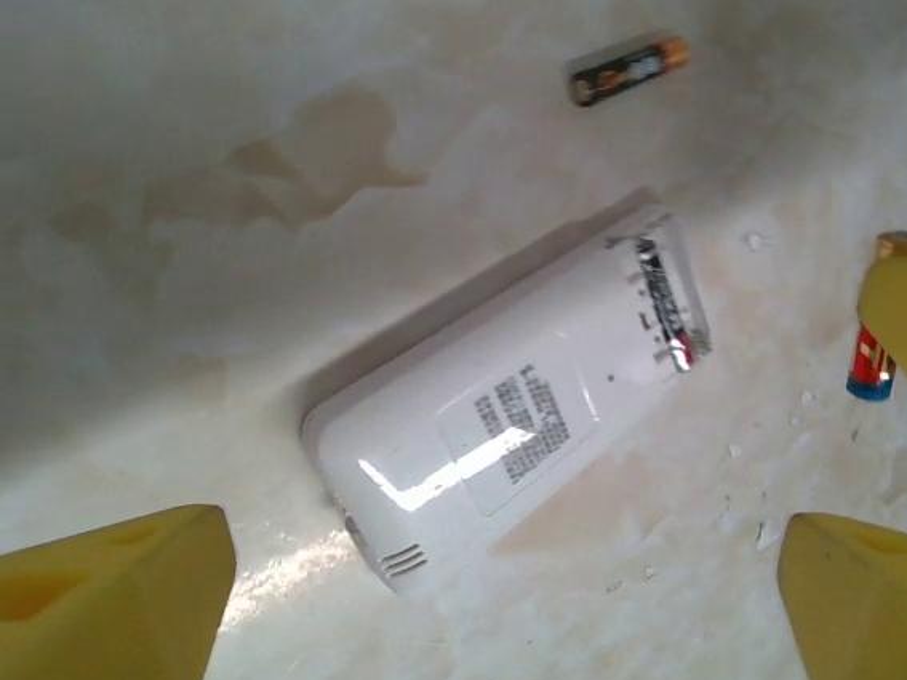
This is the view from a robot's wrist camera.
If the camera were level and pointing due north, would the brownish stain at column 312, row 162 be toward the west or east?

west

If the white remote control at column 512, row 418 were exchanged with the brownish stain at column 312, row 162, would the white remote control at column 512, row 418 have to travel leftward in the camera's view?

yes

